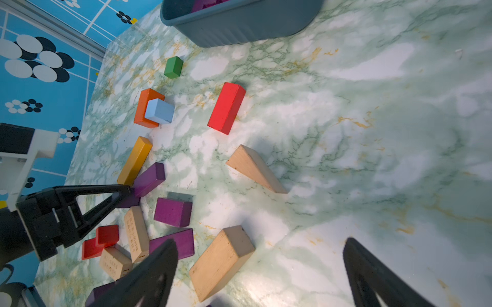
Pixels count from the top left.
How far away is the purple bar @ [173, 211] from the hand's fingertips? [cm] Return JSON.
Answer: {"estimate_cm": 17}
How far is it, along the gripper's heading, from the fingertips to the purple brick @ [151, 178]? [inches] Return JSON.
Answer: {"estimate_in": 6}
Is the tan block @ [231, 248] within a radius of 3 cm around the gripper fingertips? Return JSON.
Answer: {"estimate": false}
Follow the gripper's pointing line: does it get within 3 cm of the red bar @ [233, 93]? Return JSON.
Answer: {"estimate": false}
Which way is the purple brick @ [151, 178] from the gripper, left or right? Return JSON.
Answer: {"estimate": "left"}
